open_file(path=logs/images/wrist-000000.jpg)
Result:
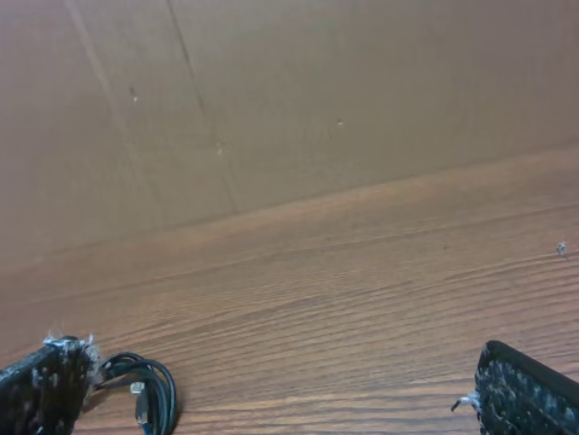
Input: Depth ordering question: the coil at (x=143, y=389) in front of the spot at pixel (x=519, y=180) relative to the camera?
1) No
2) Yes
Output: 2)
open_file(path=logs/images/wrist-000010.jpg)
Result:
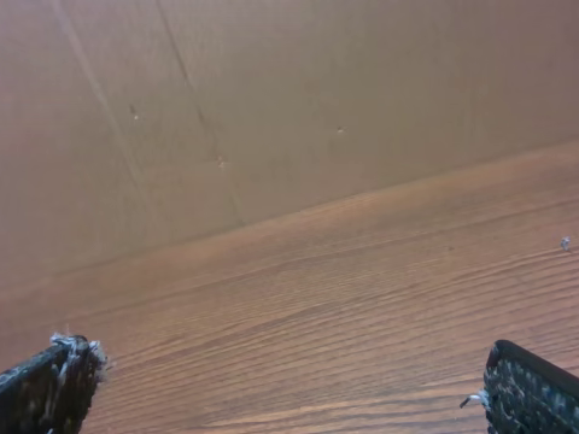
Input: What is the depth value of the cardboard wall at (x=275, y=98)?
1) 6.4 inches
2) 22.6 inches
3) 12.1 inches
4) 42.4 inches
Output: 2)
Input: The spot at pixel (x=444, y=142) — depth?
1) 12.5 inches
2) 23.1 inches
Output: 2)
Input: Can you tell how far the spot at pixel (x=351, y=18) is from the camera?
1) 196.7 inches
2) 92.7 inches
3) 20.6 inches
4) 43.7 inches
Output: 3)
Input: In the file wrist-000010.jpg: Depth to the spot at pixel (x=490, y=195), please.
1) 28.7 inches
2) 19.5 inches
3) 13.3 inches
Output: 2)
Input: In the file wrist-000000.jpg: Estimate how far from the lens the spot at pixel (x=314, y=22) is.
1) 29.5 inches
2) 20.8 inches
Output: 2)
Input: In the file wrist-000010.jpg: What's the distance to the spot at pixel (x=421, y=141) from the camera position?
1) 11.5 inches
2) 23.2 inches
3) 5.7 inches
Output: 2)
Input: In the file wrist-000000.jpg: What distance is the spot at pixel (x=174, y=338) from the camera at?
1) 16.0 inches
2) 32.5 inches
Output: 1)
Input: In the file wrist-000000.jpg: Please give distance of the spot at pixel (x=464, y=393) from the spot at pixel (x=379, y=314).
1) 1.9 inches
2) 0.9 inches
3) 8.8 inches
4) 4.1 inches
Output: 4)
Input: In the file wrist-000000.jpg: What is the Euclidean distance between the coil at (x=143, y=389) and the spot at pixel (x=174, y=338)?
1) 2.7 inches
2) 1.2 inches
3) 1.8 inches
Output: 1)
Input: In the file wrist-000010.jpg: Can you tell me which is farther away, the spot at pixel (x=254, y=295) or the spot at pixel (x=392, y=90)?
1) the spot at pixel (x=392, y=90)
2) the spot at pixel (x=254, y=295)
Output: 1)
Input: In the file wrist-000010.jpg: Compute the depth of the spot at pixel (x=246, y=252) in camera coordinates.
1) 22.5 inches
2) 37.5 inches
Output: 1)
